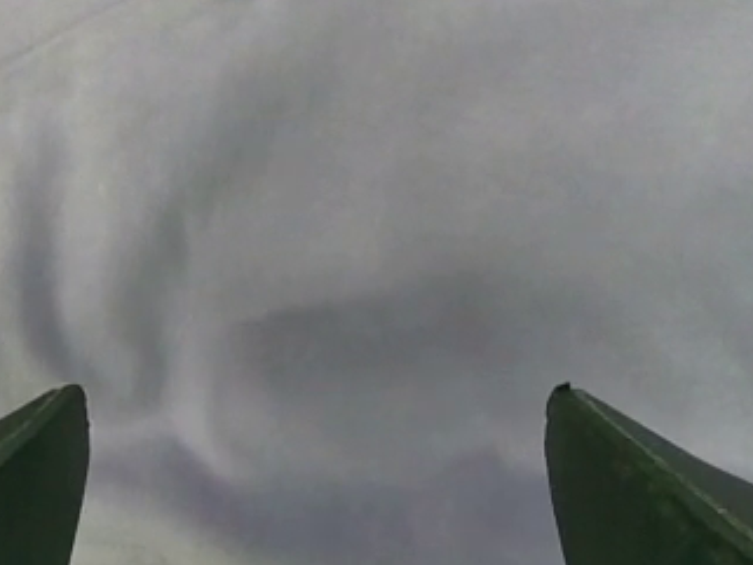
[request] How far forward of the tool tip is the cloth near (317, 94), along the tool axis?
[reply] approximately 0.060 m
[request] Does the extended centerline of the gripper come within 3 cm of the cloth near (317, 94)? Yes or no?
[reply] yes
